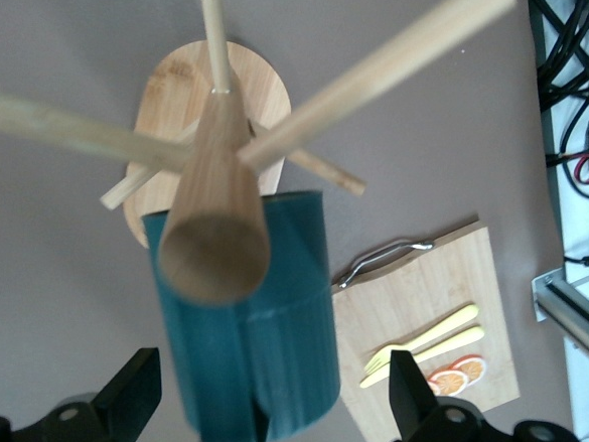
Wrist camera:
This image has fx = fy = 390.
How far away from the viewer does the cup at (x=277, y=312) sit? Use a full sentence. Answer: The cup at (x=277, y=312) has a depth from the camera of 12.4 cm.
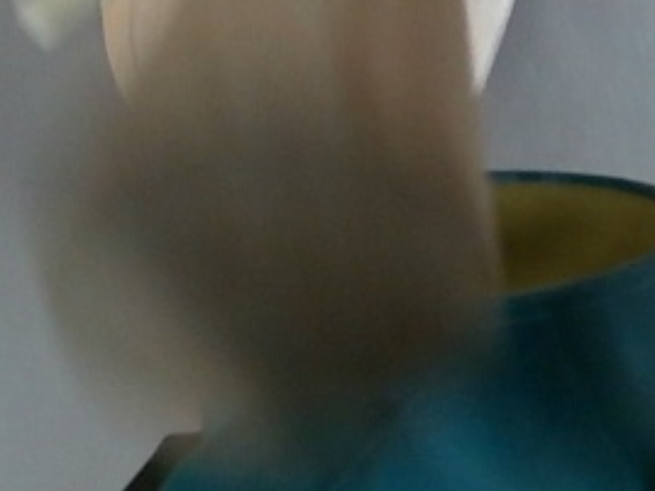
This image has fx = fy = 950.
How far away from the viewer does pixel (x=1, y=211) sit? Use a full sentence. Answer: Pixel (x=1, y=211) has a depth from the camera of 41.0 cm.
